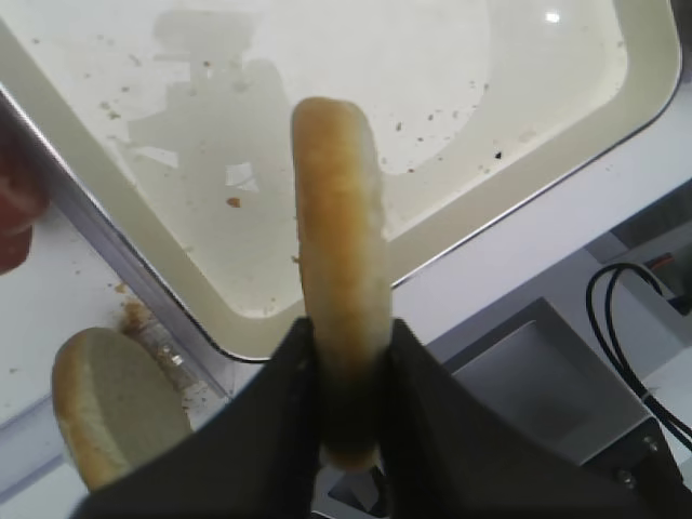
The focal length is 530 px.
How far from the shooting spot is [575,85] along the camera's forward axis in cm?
26.3

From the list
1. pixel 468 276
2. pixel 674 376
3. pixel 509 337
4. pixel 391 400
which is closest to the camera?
pixel 391 400

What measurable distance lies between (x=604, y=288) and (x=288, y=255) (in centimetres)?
32.0

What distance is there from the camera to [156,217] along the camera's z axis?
237 millimetres

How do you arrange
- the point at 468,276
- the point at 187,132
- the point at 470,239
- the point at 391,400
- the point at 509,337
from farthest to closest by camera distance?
the point at 509,337 → the point at 468,276 → the point at 470,239 → the point at 187,132 → the point at 391,400

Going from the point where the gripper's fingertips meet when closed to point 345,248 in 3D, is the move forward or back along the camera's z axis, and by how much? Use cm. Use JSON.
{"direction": "back", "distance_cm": 2.3}

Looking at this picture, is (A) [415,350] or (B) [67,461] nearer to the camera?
(A) [415,350]

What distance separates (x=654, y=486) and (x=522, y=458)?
312mm

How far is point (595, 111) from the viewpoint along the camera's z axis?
10.60 inches

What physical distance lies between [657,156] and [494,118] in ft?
0.341

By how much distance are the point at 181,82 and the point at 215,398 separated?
161 millimetres

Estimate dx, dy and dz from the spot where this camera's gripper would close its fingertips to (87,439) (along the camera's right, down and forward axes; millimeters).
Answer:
(-87, 40, 56)

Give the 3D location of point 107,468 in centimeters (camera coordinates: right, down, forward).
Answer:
(-7.9, 7.7, 17.6)

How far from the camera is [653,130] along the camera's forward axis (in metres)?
0.285

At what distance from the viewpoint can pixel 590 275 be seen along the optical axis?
1.744 ft

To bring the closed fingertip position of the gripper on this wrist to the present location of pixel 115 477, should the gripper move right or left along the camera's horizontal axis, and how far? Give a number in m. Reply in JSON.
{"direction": "left", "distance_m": 0.077}

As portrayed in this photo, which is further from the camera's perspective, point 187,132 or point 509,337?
point 509,337

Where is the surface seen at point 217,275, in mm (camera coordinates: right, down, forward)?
(-62, 19, 254)

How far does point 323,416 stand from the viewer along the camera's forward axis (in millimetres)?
108

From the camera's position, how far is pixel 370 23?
23.0cm

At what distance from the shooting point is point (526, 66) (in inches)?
9.97

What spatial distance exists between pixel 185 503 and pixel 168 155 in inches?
7.75

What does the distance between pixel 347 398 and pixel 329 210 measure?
0.121 feet

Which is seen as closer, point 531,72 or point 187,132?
point 187,132

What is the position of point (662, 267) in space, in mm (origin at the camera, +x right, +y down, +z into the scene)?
(282, 29, 478)

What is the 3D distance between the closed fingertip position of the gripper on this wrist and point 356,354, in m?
0.021

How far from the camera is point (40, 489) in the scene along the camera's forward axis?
273 millimetres
